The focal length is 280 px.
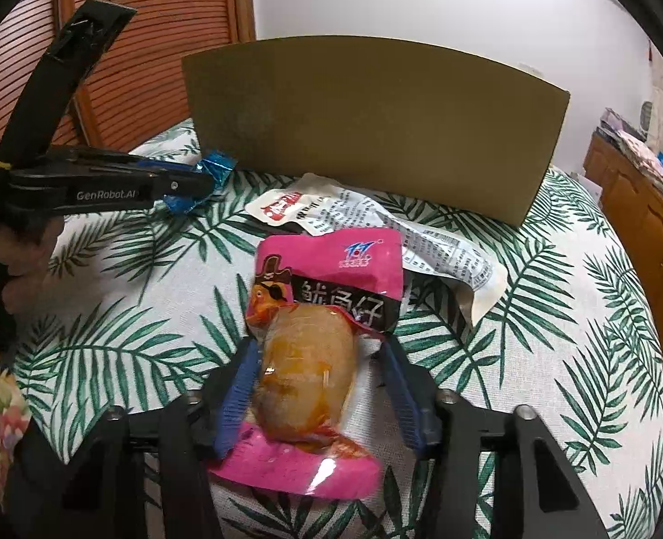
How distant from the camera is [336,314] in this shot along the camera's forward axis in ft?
0.343

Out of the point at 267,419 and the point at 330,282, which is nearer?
the point at 267,419

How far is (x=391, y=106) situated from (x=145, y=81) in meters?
0.846

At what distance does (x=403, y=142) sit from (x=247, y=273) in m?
0.140

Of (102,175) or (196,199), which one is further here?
(196,199)

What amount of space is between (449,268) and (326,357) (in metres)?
0.088

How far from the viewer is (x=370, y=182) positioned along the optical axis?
8.61 inches

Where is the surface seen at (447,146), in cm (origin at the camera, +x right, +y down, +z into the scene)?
(8.3, -8.7, 17.3)

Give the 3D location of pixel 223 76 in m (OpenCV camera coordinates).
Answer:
(-0.085, -0.156, 0.173)

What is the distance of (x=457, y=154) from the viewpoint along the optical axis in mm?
175

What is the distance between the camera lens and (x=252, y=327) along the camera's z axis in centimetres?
12.5

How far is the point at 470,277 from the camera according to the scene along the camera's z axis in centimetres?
13.5

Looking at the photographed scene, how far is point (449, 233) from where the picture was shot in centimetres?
17.6

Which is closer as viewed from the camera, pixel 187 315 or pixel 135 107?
pixel 187 315

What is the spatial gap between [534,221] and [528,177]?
6.4 cm

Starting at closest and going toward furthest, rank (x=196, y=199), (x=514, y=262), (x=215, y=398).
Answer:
(x=215, y=398) < (x=514, y=262) < (x=196, y=199)

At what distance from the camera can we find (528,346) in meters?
0.125

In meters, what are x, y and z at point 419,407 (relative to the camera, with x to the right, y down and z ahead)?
(0.026, 0.040, 0.072)

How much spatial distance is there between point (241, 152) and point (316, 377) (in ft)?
0.715

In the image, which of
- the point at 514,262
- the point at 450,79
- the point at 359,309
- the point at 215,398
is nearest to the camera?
the point at 215,398

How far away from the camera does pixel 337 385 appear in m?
0.087

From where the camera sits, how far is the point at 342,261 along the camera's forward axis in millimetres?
113

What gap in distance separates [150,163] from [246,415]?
17.5 cm
